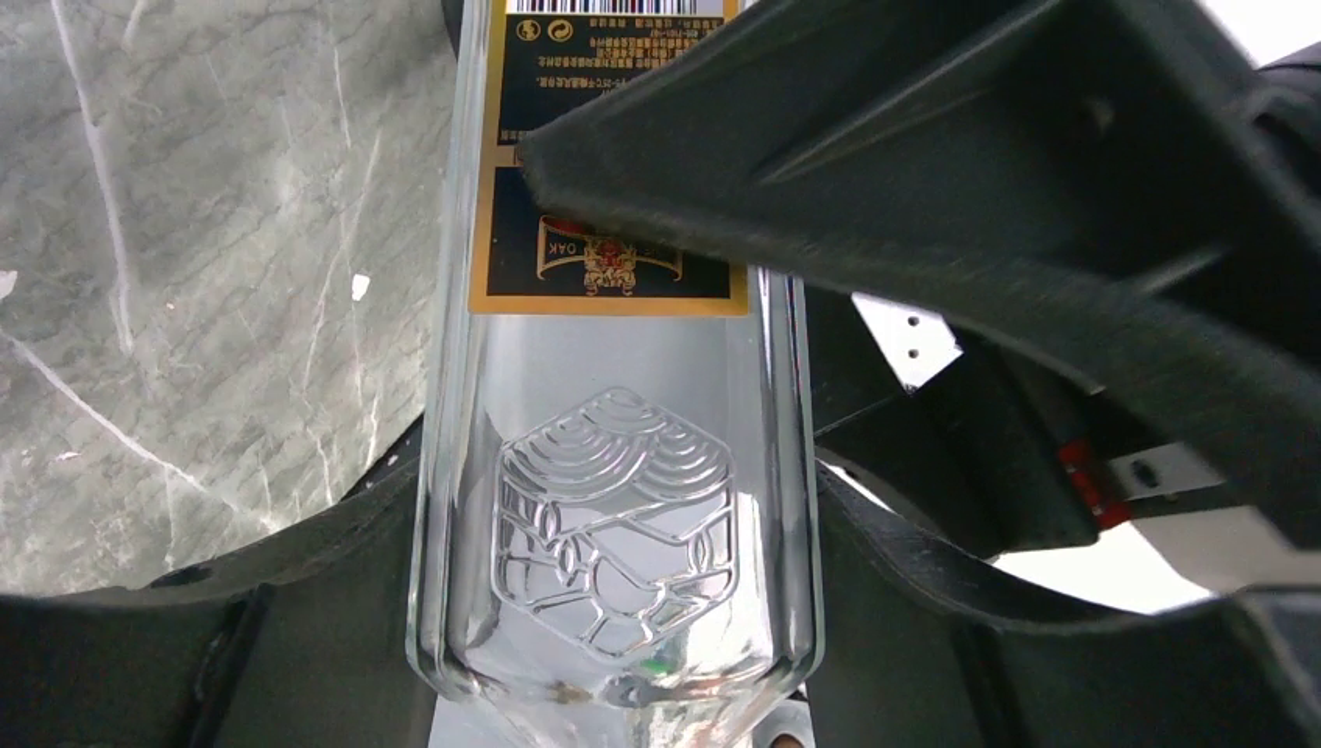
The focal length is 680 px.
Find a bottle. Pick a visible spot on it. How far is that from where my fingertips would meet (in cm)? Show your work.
Where the fingertips would meet: pixel (631, 457), depth ≈ 14.9 cm
Bottle: pixel (617, 591), depth ≈ 9.9 cm
Ahead = object depth - fingertip depth = 9.9 - 14.9 = -5.0 cm
Right of the fingertips ≈ 0.0 cm
Down from the fingertips ≈ 1.4 cm
Total distance = sqrt(ahead^2 + right^2 + down^2) = sqrt((-5.0)^2 + 0.0^2 + 1.4^2) = 5.2 cm
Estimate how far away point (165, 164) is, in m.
0.18
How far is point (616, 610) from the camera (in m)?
0.10
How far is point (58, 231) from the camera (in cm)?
15.8
